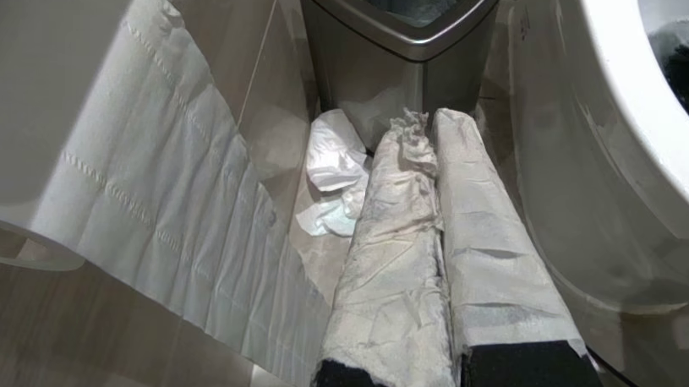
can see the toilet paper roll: yes
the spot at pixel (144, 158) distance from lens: 21.8 cm
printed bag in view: no
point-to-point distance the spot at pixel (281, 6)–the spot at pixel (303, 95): 17.3 cm
